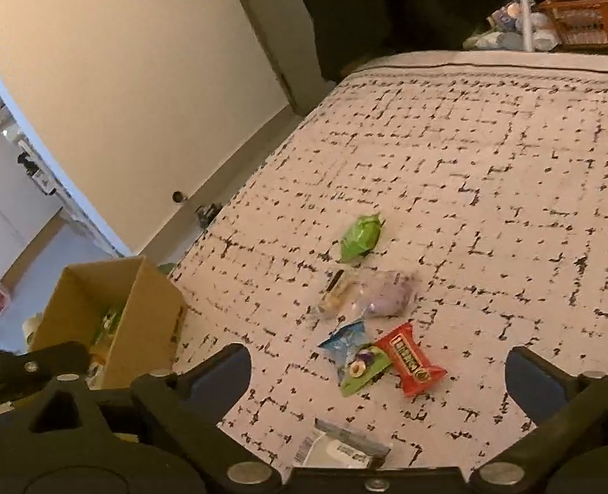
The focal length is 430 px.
Input: Is it more than 70 cm from the camera to the grey-white packet at [347, 448]? Reply YES or NO.
Output: NO.
Input: What is the distance between the camera and the blue-green packet at [356, 361]? I need it in cm.
Output: 32.3
Input: Does the point at [506, 219] lie farther from the camera than the orange basket at [586, 18]? Reply YES or NO.
Output: NO.
Input: Compare the green packet at [362, 237] with the red packet at [410, 358]: which one is closer to the camera?
Output: red packet
Input: Hey, which is nearer the camera, the point at [503, 147] or the point at [185, 245]?
Output: point at [503, 147]
Input: Checking: how far is the bed cover at [537, 165] from my camera right now? I need it in cm.
Output: 38.1
